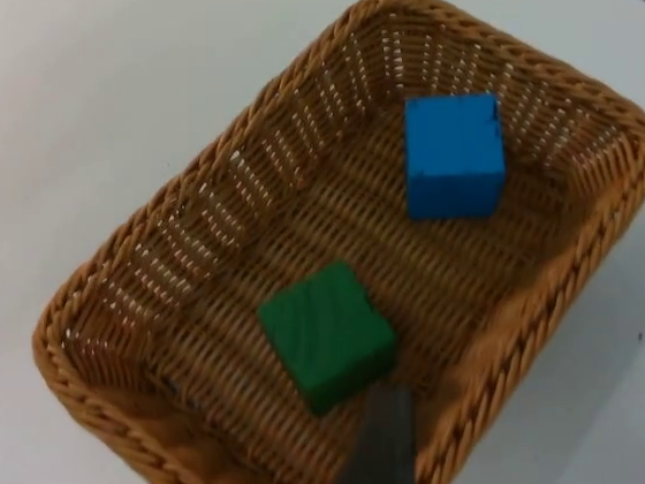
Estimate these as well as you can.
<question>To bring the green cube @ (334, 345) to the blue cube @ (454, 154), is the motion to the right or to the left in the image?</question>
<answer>right</answer>
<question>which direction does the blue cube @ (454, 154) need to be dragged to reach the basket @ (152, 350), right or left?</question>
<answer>left</answer>
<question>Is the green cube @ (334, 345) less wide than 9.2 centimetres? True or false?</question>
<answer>True</answer>
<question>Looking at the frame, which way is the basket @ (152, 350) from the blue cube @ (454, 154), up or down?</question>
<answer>down</answer>
